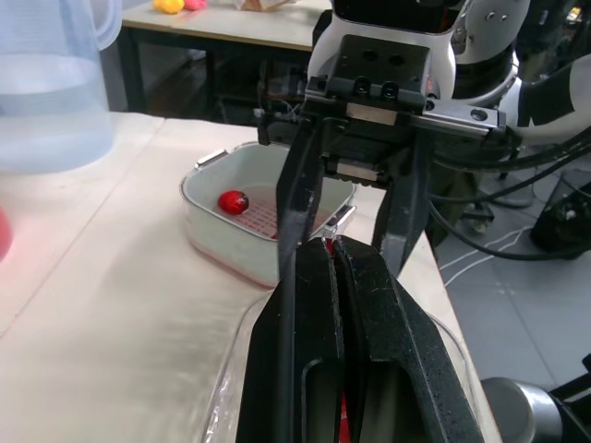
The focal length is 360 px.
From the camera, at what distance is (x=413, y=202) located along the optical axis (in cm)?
12.6

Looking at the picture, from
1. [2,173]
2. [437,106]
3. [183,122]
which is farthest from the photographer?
[183,122]

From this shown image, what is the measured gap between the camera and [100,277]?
13.45 inches

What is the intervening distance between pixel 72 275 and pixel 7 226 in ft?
0.33

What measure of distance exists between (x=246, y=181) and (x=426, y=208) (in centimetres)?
32.3

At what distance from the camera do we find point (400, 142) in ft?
0.47

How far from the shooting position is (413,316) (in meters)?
0.07

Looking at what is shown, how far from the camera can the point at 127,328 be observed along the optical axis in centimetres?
30.2

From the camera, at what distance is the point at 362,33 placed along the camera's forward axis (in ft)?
0.46

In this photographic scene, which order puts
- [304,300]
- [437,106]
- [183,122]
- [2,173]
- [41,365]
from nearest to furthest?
1. [304,300]
2. [437,106]
3. [41,365]
4. [2,173]
5. [183,122]

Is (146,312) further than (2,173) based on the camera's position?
No

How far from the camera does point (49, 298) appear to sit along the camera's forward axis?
31.9 centimetres

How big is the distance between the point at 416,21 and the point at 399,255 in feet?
0.28

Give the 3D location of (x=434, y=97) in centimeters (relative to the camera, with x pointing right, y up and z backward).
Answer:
(5.5, 5.0, -14.4)

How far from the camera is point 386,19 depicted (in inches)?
5.29

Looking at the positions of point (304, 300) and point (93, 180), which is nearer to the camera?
point (304, 300)

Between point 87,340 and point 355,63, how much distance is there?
291mm

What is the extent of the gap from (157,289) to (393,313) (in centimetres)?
31.3

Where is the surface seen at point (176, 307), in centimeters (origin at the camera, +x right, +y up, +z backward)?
(-10.6, -7.6, -32.2)

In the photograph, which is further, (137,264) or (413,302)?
(137,264)

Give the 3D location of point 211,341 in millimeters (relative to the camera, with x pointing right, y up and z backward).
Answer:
(-71, -99, -299)

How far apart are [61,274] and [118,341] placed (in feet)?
0.34

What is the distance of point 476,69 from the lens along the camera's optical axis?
0.24 metres
